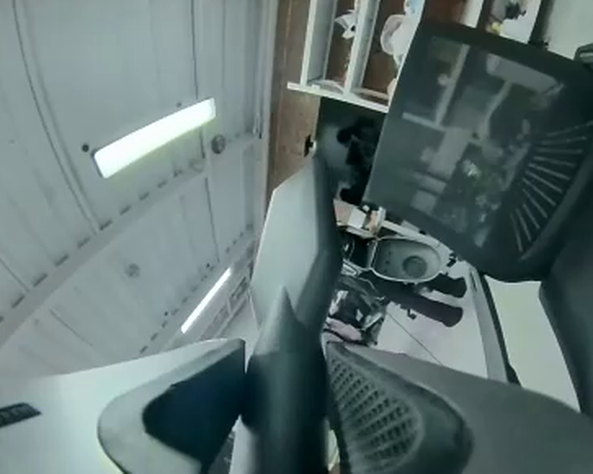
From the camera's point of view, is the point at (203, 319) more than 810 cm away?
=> no
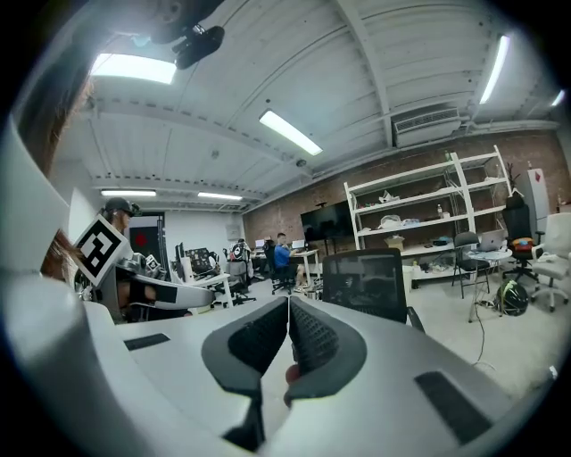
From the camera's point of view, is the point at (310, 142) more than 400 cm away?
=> no
